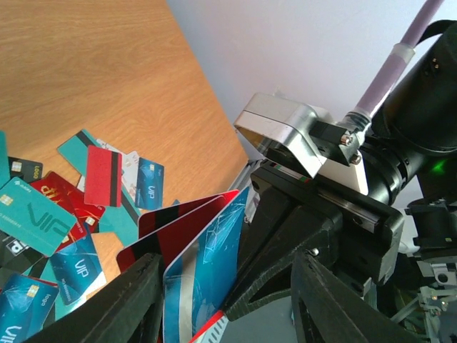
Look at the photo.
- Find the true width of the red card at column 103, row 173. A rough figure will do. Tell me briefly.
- That'd be about 2 in.
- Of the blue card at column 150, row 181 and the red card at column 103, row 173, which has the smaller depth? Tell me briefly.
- That would be the red card.
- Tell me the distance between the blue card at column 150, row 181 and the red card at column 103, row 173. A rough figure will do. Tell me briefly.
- Approximately 3 in.
